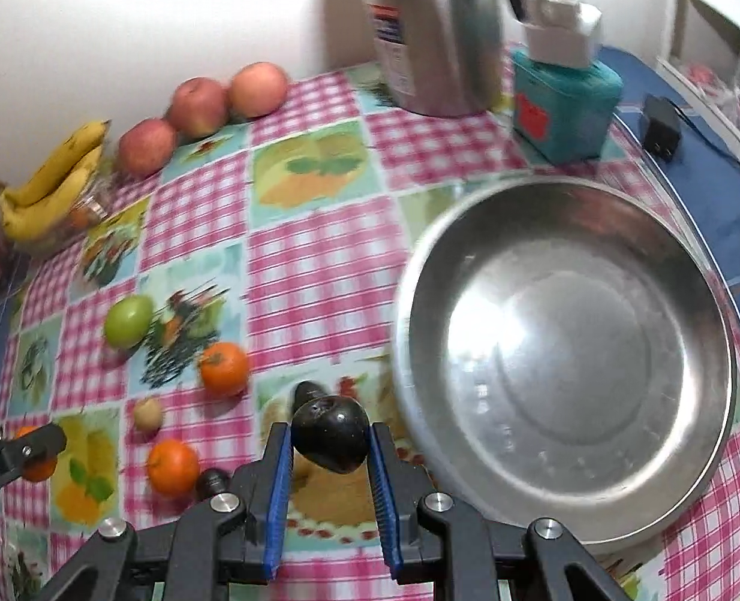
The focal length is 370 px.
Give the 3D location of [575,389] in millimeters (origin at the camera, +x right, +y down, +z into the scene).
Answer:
(128, 50, 196)

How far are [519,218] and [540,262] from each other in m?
0.03

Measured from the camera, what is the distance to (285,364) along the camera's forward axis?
23.7 centimetres

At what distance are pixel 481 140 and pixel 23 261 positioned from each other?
683 mm

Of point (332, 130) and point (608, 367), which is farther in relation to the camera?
point (332, 130)

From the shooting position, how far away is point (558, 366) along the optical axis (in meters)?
0.20

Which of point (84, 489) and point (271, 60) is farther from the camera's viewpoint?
point (271, 60)

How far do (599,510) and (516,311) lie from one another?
13.4 cm

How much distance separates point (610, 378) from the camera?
19.4 centimetres

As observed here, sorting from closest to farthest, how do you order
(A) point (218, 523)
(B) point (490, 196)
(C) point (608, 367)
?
(A) point (218, 523) < (C) point (608, 367) < (B) point (490, 196)

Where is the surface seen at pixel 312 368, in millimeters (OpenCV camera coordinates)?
(-37, 44, 233)

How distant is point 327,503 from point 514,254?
0.20 m

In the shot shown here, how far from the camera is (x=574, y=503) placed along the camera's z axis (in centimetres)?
16.1

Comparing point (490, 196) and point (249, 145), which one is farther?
point (249, 145)

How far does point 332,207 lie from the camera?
0.29m

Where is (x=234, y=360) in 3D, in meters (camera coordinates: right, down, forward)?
(-0.085, 0.037, 0.218)

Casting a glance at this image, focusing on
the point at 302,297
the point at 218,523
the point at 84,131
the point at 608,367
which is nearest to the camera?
the point at 218,523

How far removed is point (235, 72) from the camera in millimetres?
386

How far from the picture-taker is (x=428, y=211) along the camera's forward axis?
0.27m

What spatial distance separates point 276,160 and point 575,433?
0.34m

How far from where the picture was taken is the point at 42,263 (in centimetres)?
38.0

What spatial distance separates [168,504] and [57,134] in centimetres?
52.9

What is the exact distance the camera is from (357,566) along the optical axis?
170 mm
